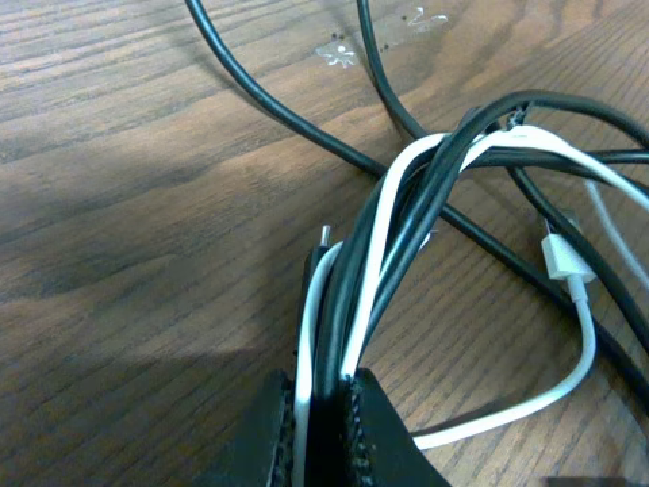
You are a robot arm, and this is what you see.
What's the depth to the surface at [476, 307] (centimetres)? Return JSON.
Answer:
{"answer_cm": 12.7}
Need to know the nearer one: the surface at [476, 76] or the surface at [407, 275]. Return JSON.
Answer:
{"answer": "surface at [407, 275]"}
I want to know how far the surface at [499, 333] is from the camera. [centimetres] Return JSON.
Answer:
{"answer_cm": 12.4}
Need depth of the surface at [392, 463] from the camera. [centimetres] Return JSON.
Answer:
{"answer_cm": 6.1}
How far is the surface at [437, 405] from where the picture was taken (centimetres)? Return JSON.
Answer:
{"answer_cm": 10.8}
